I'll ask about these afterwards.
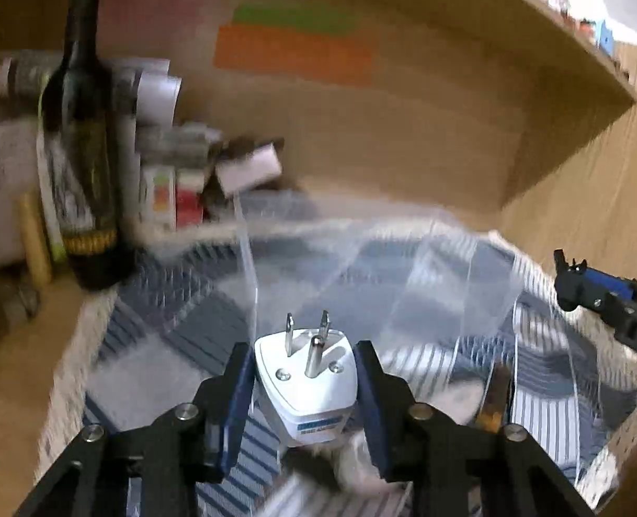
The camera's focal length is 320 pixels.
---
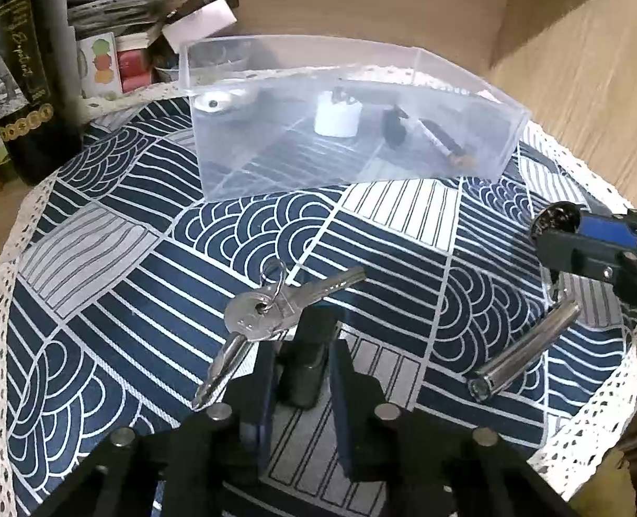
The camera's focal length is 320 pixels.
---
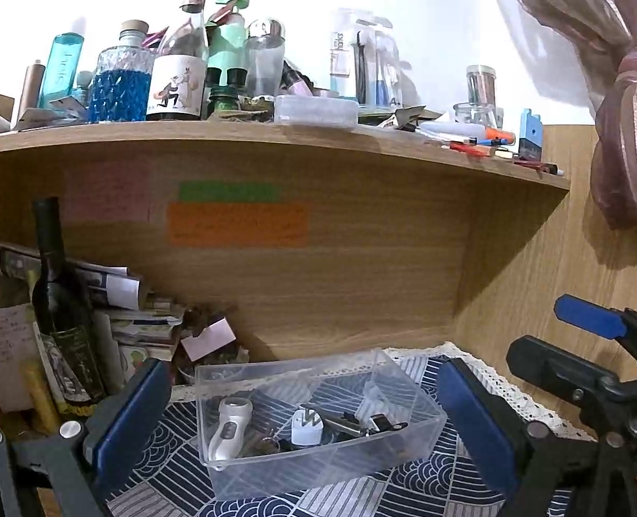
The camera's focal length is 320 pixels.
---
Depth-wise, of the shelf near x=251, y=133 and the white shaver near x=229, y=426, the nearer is the shelf.
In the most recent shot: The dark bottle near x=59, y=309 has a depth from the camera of 23.9 cm.
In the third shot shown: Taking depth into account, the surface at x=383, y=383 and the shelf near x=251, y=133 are 36.3 cm apart.
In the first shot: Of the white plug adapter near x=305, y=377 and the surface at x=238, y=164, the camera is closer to the white plug adapter near x=305, y=377.
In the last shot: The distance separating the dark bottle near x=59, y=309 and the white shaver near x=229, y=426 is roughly 22.0 cm.
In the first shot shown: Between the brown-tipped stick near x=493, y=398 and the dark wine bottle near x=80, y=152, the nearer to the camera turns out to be the dark wine bottle.
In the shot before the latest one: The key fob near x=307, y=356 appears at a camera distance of 12.1 cm.
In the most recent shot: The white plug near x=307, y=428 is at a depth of 33.2 cm.
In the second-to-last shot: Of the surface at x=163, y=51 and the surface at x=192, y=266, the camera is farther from the surface at x=163, y=51.
